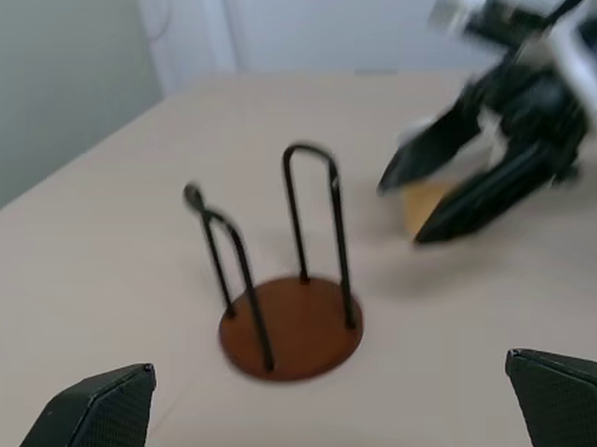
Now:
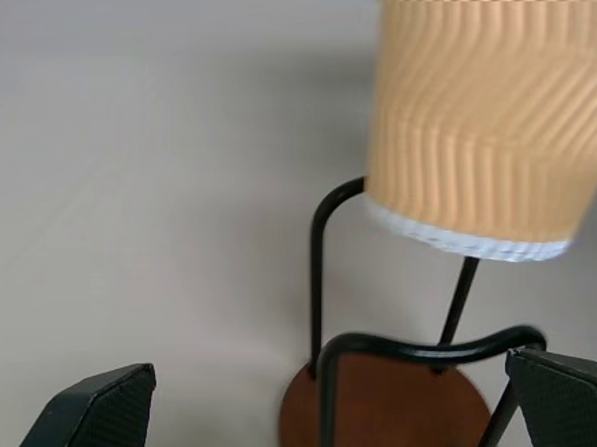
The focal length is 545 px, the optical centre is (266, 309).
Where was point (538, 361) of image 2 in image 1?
on the gripper
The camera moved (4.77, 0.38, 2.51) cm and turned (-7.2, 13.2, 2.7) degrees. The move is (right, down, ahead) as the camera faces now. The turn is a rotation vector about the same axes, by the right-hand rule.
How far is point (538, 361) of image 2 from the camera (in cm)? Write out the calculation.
In image 1: it moves with the camera, so can't triangulate
Depth by eye ≈ 9.5 cm
